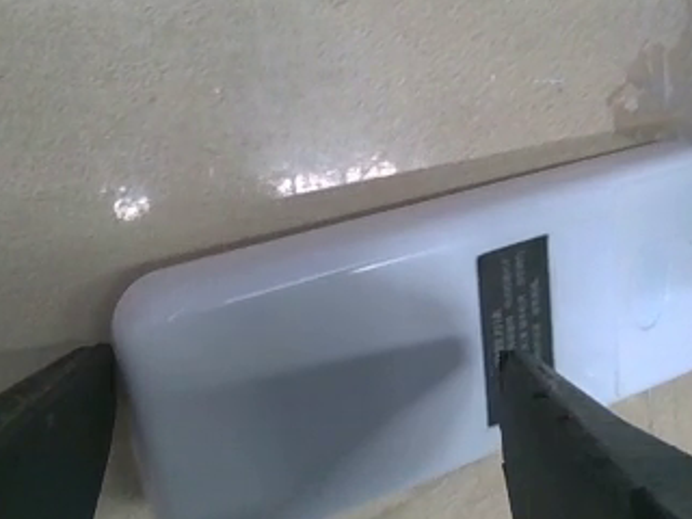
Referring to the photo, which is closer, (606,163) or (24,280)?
(24,280)

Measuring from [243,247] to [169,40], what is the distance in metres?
0.040

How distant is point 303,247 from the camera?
5.77 inches

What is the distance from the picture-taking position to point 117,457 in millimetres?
159

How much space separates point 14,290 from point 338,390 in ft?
0.191

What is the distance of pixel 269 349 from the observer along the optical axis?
0.144 m

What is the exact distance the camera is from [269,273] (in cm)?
14.2

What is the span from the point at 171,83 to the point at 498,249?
0.066 metres

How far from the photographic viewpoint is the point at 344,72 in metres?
0.155

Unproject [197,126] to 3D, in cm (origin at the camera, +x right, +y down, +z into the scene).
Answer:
(-2.6, -2.3, 14.7)

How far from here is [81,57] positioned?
136 millimetres

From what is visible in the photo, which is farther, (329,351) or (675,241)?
(675,241)

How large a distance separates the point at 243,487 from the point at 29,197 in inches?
2.43

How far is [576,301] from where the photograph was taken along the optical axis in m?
0.168

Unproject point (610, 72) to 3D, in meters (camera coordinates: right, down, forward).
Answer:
(0.057, -0.040, 0.180)

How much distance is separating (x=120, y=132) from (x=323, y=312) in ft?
0.151

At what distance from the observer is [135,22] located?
0.450 feet

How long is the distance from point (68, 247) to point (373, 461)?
0.068 metres

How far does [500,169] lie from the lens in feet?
0.575

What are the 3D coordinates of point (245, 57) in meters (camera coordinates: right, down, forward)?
(-0.018, -0.035, 0.147)

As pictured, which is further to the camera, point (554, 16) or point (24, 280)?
point (554, 16)
